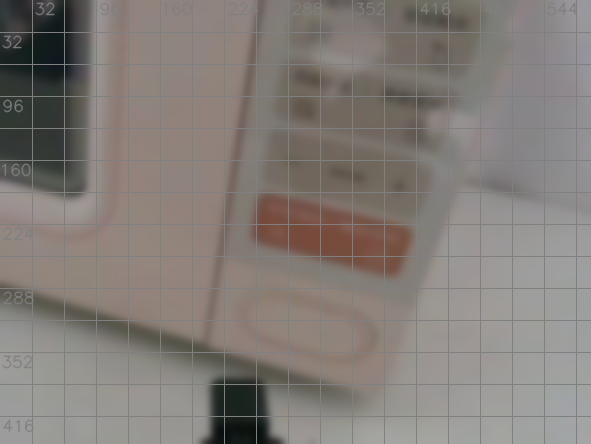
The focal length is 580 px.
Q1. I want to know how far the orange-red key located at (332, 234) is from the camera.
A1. 22.4cm from the camera.

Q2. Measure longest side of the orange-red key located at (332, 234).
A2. About 5.9cm, I think.

